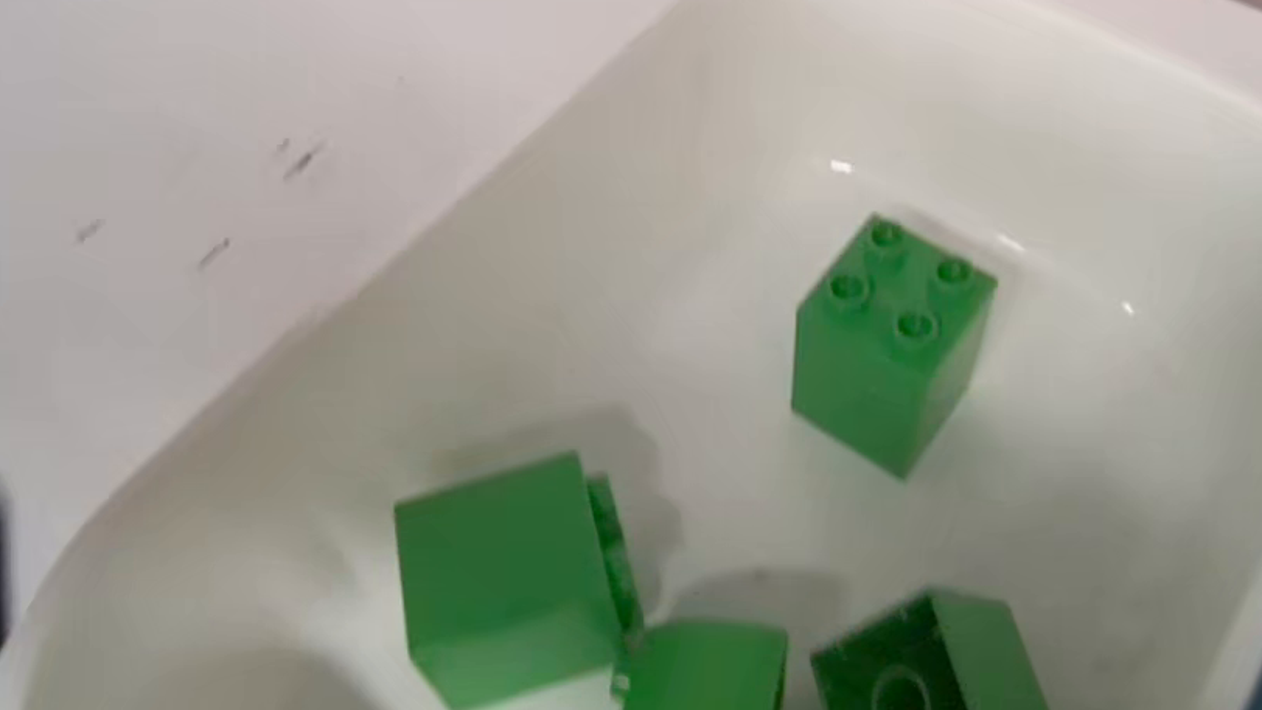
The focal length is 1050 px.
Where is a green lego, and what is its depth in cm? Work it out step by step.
Pixel: (897, 302)
Edges: (829, 434), (941, 248)
Apparent span = √((941 − 829)² + (434 − 248)²) = 217 px
Physical span ≈ 4.8 cm
Depth = focal length × physical span ÷ apparent span = 1050 × 4.8 ÷ 217 = 23.2 cm
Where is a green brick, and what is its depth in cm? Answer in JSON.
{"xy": [928, 682], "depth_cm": 19.4}
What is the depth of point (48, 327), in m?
0.282
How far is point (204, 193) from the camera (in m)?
0.307
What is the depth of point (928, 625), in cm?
19.8
